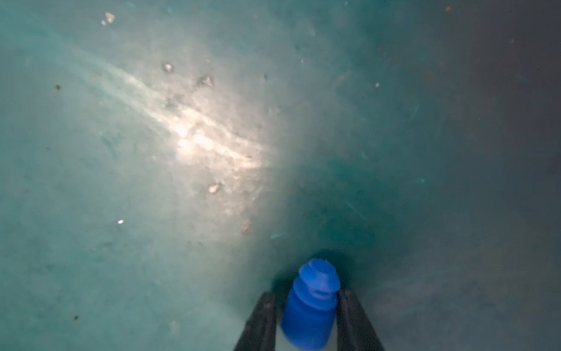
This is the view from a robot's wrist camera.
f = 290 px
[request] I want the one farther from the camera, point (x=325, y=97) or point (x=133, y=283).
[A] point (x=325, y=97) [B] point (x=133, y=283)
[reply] [B]
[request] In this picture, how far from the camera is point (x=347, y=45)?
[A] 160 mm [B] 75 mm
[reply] [B]
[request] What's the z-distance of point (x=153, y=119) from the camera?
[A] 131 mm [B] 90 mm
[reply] [B]
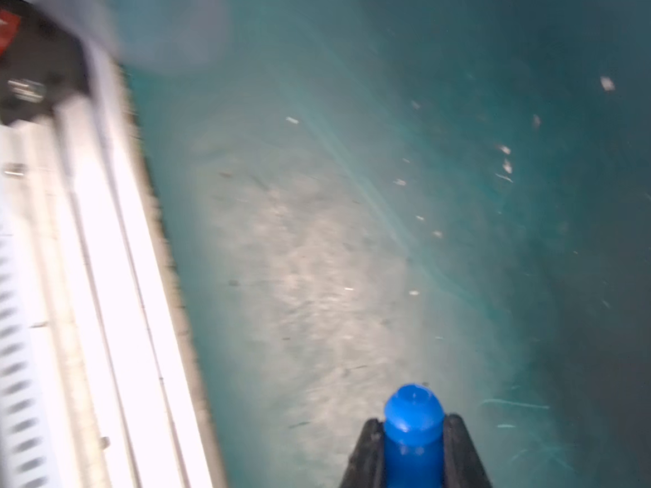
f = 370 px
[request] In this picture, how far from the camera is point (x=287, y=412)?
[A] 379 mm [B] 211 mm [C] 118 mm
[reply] [B]
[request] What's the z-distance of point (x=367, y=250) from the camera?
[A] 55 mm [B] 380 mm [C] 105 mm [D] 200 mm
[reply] [D]
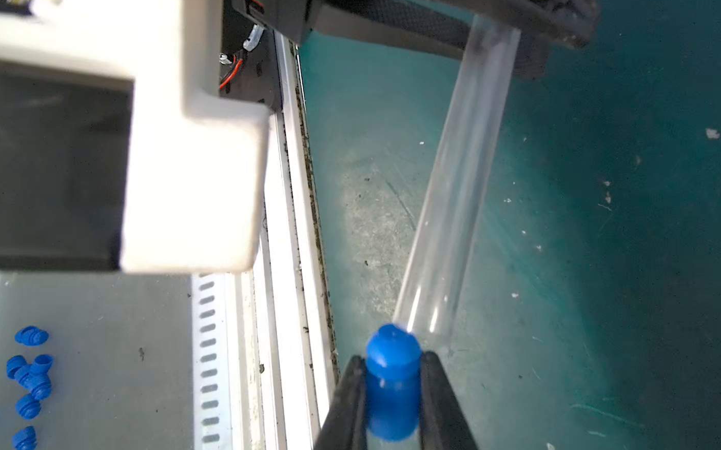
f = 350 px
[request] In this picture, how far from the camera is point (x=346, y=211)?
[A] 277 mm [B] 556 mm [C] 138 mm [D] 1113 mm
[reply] [A]
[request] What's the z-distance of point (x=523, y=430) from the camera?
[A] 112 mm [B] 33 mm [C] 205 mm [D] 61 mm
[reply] [C]
